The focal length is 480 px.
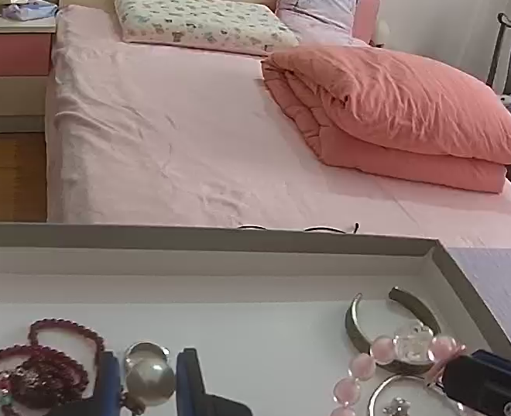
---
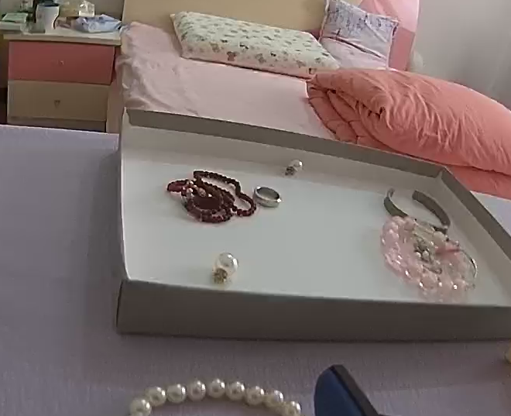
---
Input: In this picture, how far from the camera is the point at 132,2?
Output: 1.92 m.
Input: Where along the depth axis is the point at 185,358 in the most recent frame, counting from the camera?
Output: 0.22 m.
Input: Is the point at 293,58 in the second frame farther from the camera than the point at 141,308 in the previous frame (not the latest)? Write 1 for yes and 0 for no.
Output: 1
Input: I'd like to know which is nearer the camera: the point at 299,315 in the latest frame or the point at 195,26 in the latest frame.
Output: The point at 299,315 in the latest frame.
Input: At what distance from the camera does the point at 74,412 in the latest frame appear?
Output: 0.17 m.
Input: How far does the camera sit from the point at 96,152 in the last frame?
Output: 0.36 m.
